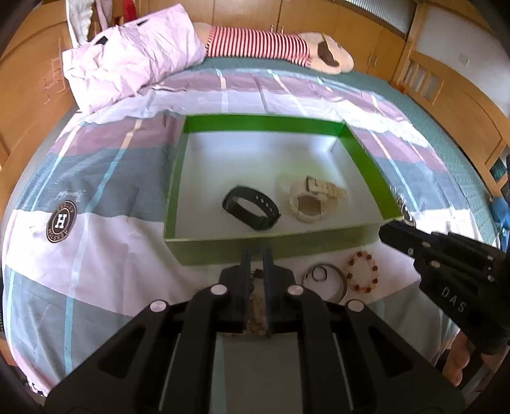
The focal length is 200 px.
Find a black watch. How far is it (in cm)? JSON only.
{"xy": [259, 223], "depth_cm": 24.8}
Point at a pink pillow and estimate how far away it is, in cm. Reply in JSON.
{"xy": [137, 56], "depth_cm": 38.9}
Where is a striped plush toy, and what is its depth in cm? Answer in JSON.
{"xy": [316, 51], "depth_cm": 74.6}
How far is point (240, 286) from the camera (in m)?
0.082
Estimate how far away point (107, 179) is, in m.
0.265
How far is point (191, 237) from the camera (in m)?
0.231
